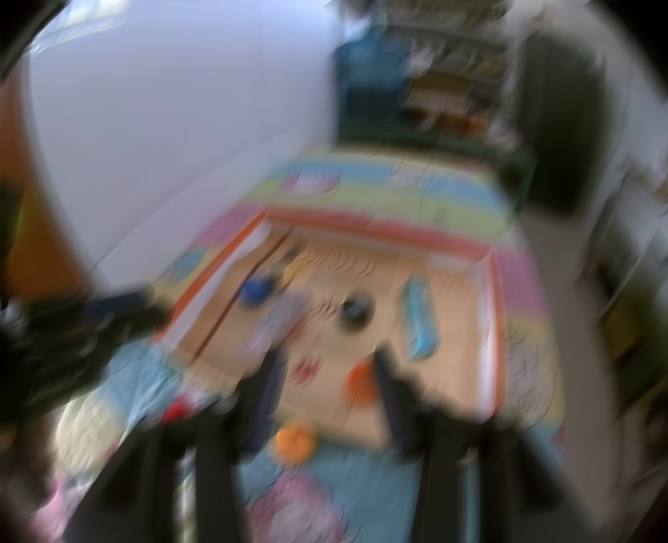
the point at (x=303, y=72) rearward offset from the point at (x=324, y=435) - 36.5 cm.
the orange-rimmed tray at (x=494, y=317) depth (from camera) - 20.4 cm.
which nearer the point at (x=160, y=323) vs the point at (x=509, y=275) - The point at (x=160, y=323).
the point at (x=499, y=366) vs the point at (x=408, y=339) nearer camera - The point at (x=499, y=366).
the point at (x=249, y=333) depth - 23.3 cm.
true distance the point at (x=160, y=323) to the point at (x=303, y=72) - 73.4 cm.
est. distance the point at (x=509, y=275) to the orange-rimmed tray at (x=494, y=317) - 11.8 cm.
